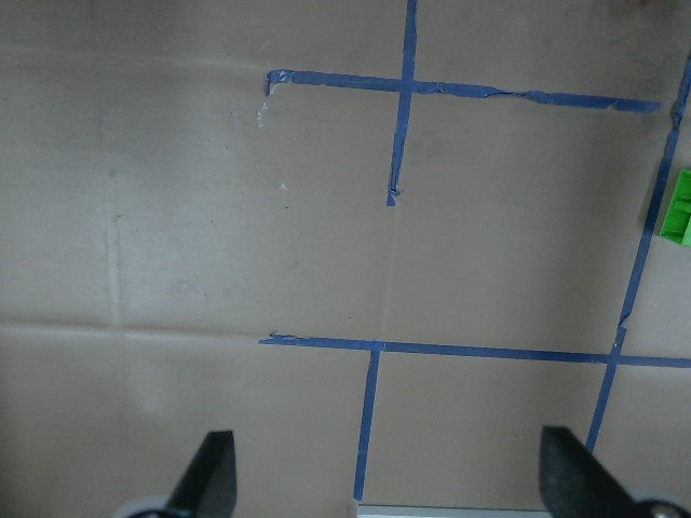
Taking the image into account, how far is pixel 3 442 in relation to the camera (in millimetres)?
509

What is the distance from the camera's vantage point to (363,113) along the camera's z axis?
16.65 inches

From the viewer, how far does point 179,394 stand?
0.499 m

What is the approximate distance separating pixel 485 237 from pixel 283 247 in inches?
7.30

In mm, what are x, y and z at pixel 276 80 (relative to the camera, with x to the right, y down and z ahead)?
(-62, -145, 412)

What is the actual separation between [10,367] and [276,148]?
0.339 m

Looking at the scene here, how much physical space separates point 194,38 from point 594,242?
393mm

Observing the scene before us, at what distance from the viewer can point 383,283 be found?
46.9 cm

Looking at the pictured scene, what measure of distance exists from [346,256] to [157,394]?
0.237m

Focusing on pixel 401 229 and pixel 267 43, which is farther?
pixel 401 229

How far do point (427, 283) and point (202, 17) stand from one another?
297 mm

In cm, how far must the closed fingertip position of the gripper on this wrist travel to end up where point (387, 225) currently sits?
30.7

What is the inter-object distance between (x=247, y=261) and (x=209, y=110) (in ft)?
0.445

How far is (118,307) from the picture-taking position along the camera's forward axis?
46.8cm

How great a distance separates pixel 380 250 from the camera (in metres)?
0.460

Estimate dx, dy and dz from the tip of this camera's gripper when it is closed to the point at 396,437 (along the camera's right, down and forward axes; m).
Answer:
(0.036, 0.130, 0.362)

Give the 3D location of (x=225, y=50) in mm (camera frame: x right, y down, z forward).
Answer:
(-103, -167, 404)

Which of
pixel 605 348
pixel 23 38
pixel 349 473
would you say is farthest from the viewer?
pixel 349 473

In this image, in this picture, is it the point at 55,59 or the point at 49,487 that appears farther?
the point at 49,487

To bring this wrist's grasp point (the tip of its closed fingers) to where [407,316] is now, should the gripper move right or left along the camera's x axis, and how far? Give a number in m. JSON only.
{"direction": "right", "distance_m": 0.043}

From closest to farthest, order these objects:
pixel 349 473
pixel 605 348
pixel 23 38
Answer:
pixel 23 38, pixel 605 348, pixel 349 473

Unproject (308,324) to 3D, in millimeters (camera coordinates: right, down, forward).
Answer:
(-42, 66, 480)

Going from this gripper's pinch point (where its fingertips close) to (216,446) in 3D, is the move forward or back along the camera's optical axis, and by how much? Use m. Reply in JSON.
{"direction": "back", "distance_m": 0.027}

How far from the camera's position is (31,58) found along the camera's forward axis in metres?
0.400

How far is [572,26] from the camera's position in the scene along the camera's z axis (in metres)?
0.407

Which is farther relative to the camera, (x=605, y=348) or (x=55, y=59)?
(x=605, y=348)

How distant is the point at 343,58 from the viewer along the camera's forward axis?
0.409 metres
